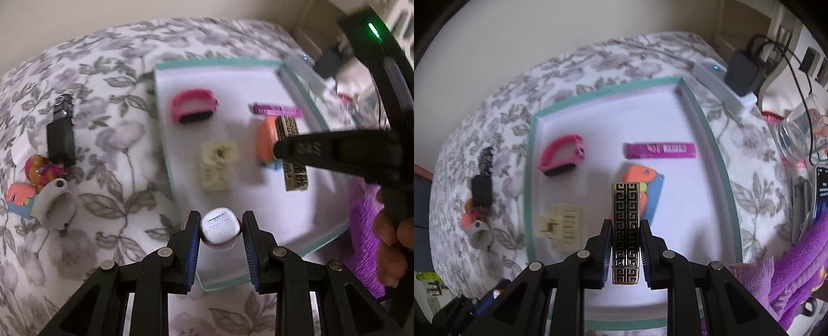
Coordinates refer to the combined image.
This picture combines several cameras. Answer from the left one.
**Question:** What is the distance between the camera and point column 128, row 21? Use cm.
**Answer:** 34.6 cm

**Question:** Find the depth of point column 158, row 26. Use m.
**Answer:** 0.345 m

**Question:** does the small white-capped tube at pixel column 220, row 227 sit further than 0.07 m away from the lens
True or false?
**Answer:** True

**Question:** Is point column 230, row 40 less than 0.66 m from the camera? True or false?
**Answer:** True

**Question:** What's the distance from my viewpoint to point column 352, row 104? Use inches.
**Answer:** 13.2 in

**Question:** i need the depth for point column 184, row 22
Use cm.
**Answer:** 36.3 cm

